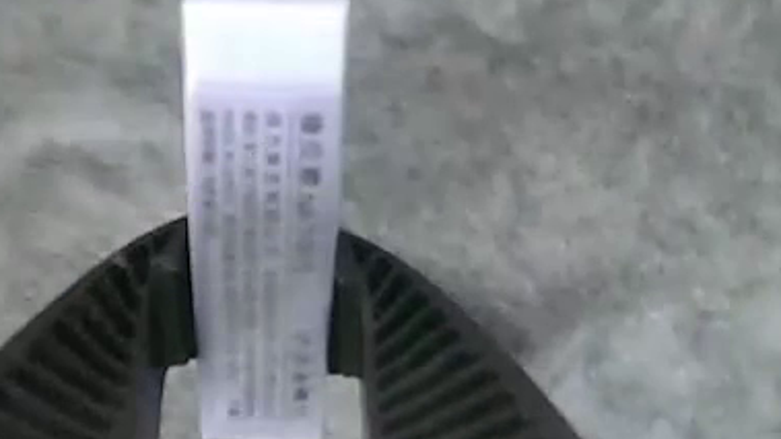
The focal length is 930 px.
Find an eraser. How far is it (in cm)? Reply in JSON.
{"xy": [264, 73], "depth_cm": 10.5}
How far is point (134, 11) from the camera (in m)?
0.150
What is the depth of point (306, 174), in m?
0.112
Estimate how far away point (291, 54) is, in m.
0.104
